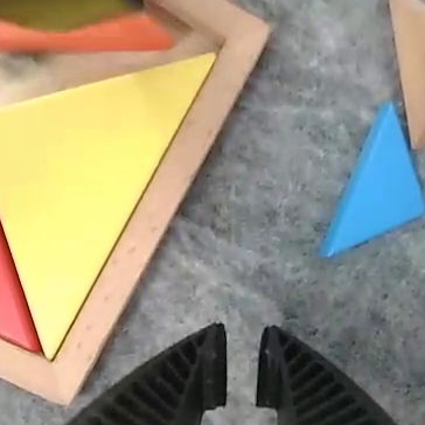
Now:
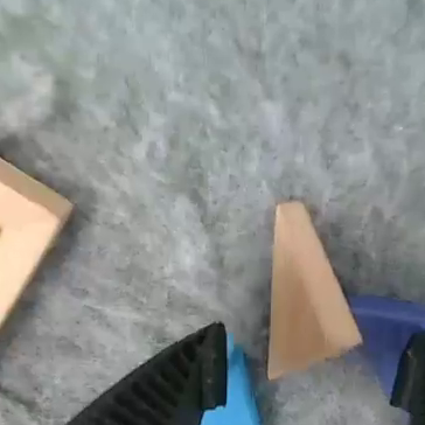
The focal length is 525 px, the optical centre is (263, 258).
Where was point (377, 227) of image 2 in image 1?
out of view
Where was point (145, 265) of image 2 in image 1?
[296, 60]
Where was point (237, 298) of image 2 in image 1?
[373, 74]
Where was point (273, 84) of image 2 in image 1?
out of view
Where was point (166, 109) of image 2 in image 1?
out of view
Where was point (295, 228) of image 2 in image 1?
out of view
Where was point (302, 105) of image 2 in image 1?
out of view
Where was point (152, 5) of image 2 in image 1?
out of view
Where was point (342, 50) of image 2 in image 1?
out of view
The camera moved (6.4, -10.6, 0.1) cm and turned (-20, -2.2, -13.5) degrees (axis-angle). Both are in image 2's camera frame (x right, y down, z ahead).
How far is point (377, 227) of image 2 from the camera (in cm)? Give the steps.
In image 1: out of view, so can't triangulate
Depth: about 12.5 cm
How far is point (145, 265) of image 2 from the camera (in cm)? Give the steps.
In image 1: (296, 60)
Lens distortion: small
Without the rotation = (296, 60) rotated by (20, 2.2, 13.5) degrees = (407, -172)
Shift in y = -172 - 265 = -437 px
Pixels from centre = -172 - 258 = -430 px
Depth = (focal length * move down - pixels from centre * move ahead) / shift = (525 * (-10.6) - (-430) * 0.1) / (-437) = (-5565 - (-43)) / (-437) = -5522 / (-437) = 12.6 cm
